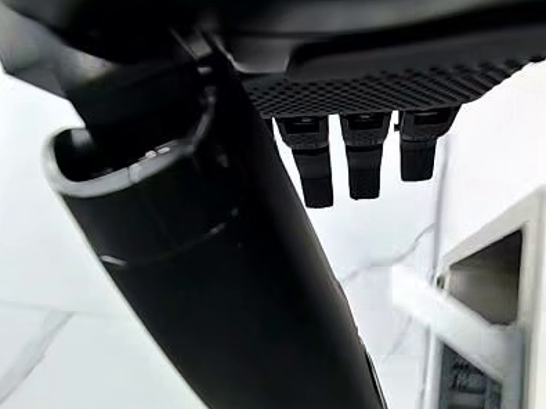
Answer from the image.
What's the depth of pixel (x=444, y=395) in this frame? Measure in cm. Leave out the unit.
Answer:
49
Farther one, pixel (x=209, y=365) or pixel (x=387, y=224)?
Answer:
pixel (x=387, y=224)
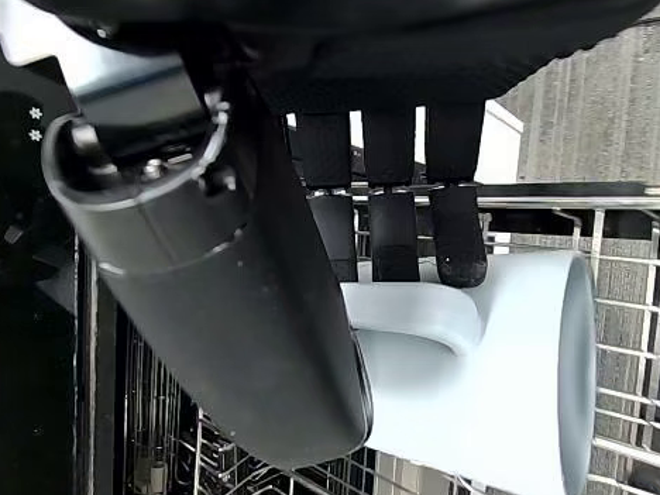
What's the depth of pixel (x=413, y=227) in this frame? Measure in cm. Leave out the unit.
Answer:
15
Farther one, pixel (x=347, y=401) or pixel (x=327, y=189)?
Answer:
pixel (x=327, y=189)
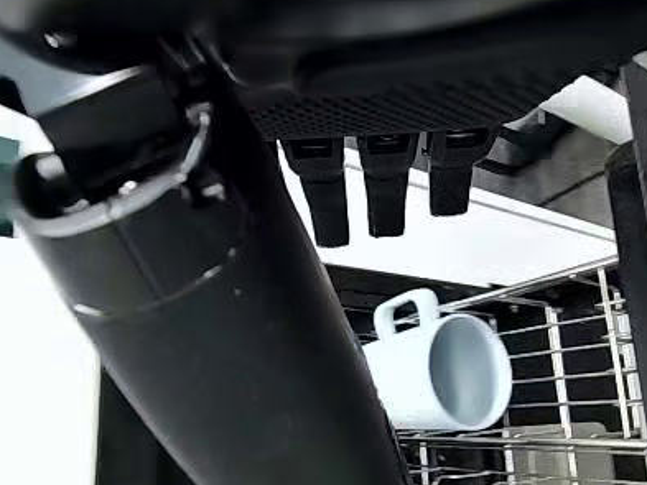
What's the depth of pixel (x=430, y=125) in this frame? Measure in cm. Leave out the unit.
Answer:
9
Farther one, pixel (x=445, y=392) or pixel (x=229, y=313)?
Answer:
pixel (x=445, y=392)
